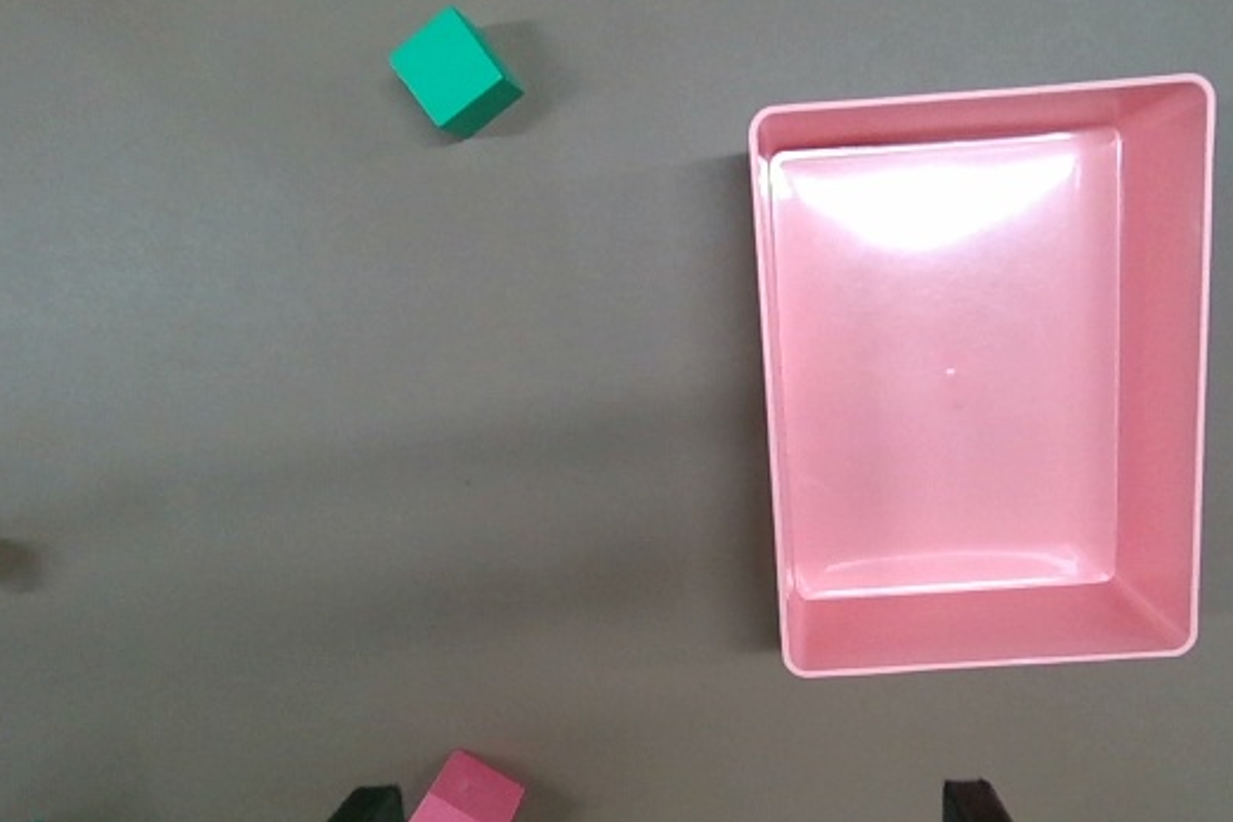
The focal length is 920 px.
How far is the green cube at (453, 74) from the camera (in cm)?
53.8
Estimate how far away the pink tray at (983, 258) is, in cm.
52.2
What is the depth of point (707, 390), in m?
0.605
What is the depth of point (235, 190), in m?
0.587
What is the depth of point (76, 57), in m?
0.572
